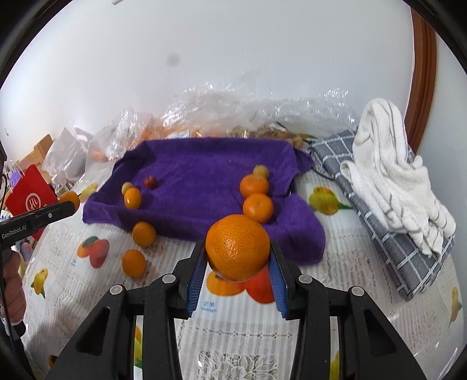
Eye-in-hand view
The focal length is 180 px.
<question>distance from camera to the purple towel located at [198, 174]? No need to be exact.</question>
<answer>about 32 cm</answer>
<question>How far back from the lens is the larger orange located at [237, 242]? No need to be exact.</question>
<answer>about 10 cm</answer>
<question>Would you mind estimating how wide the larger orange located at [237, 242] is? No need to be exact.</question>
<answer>about 4 cm</answer>
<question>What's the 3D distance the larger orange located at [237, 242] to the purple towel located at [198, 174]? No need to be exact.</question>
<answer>about 24 cm</answer>
